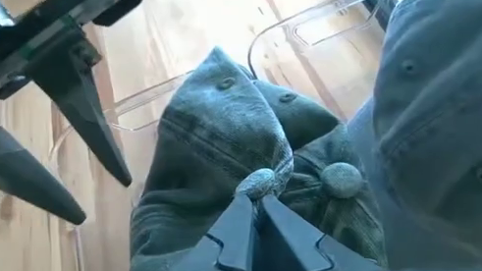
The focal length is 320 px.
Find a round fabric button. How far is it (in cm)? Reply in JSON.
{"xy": [342, 177], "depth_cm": 13.4}
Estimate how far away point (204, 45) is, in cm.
40.0
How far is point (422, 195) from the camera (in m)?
0.158
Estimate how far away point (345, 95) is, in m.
0.326
